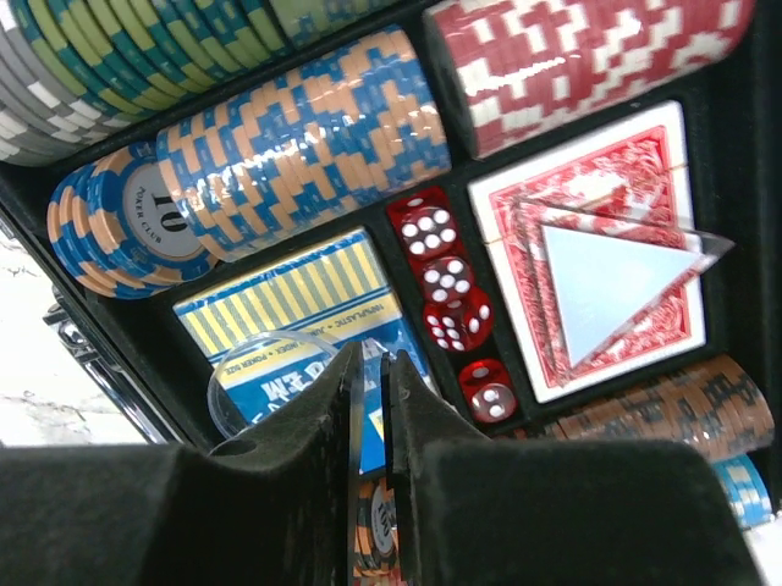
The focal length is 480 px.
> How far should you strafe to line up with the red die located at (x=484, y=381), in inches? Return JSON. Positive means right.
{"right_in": 1.5}
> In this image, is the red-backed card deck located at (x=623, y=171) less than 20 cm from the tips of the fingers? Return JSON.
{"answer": true}
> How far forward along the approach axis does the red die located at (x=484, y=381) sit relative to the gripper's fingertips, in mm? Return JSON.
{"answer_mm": 8}
